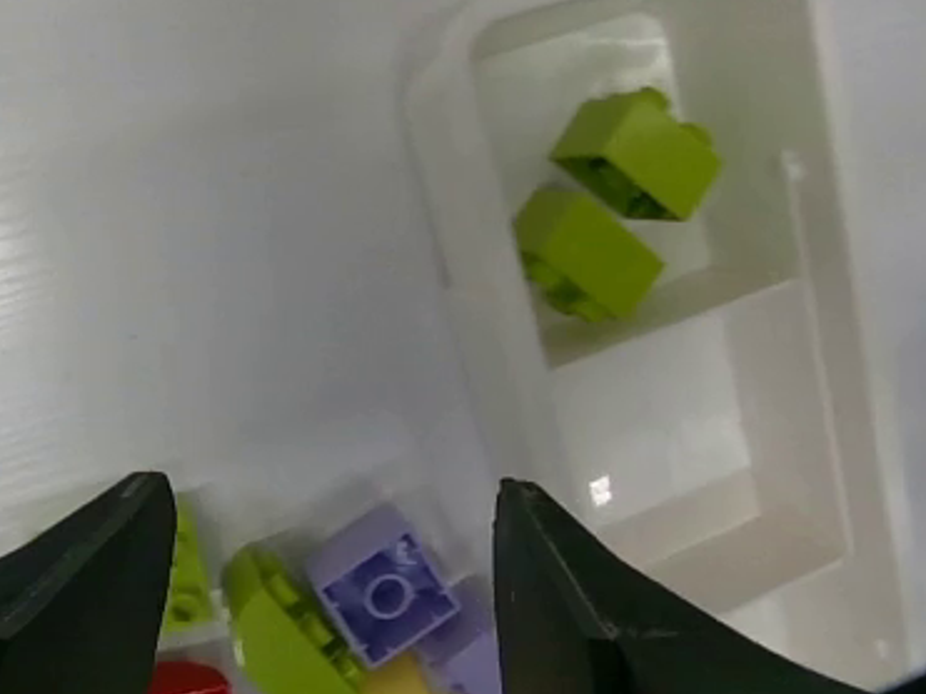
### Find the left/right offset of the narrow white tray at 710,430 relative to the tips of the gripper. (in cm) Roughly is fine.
12 cm to the right.

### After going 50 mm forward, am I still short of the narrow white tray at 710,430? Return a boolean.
True

